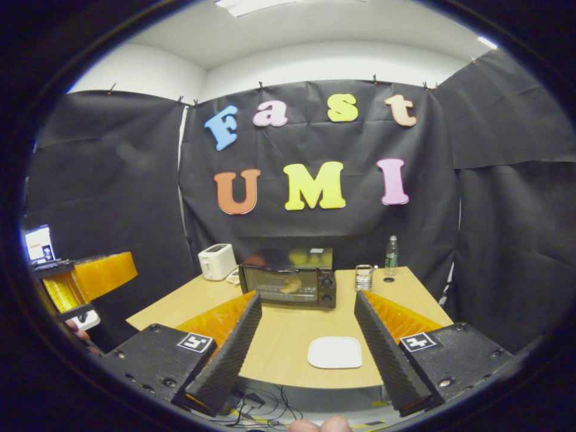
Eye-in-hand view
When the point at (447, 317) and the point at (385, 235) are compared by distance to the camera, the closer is the point at (447, 317).
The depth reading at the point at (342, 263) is 1089 millimetres.
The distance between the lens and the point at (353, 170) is 1065 millimetres.
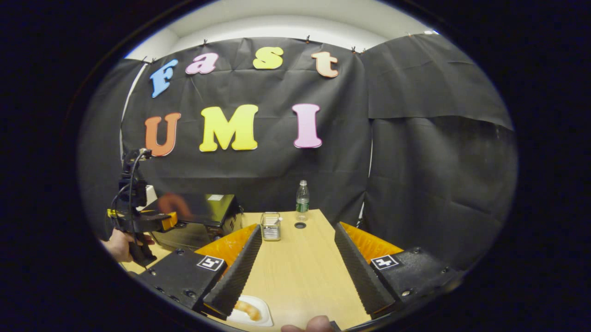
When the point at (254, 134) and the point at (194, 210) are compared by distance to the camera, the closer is the point at (194, 210).
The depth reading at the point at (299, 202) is 693 millimetres.
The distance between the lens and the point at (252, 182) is 837 millimetres.
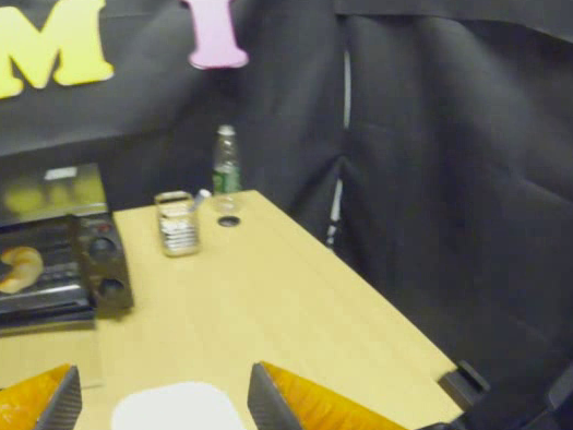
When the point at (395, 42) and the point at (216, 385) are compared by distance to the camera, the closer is the point at (216, 385).
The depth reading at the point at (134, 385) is 357 millimetres.
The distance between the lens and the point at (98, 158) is 817 millimetres.
